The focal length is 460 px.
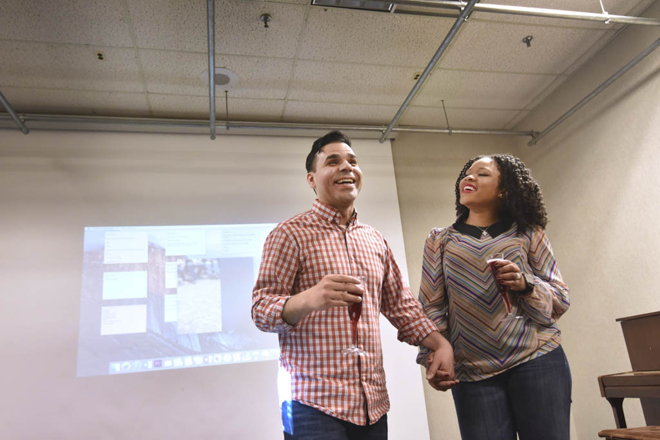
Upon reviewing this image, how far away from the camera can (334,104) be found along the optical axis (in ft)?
12.9

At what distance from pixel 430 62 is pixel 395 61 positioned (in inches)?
12.5

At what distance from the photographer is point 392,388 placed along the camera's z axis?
3699mm

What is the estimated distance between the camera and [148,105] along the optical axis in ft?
12.4

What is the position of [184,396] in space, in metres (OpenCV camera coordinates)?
(-1.07, 1.30, 3.37)

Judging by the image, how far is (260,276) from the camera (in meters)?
1.32

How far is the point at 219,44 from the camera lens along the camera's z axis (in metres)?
3.11

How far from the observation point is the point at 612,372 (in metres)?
3.34

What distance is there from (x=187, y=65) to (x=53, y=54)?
2.82 ft

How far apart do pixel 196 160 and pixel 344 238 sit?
280 centimetres

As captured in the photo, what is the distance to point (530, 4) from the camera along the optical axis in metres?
3.01

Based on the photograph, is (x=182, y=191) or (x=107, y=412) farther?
(x=182, y=191)

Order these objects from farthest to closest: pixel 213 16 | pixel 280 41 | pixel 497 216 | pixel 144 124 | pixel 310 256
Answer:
pixel 144 124, pixel 280 41, pixel 213 16, pixel 497 216, pixel 310 256

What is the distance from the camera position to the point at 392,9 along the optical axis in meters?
2.86

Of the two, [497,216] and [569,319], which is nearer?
[497,216]

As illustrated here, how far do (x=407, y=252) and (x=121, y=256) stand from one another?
2.40m

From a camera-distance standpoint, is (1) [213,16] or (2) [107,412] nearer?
(1) [213,16]

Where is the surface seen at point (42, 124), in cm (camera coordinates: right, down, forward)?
(-232, -78, 371)

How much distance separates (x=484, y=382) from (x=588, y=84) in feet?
10.3

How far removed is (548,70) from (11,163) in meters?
4.33

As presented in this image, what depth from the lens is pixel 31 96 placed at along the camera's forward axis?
3527 millimetres

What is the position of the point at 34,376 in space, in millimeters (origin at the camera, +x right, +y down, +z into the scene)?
(-2081, 1103, 3238)

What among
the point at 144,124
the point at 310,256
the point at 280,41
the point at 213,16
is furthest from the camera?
the point at 144,124
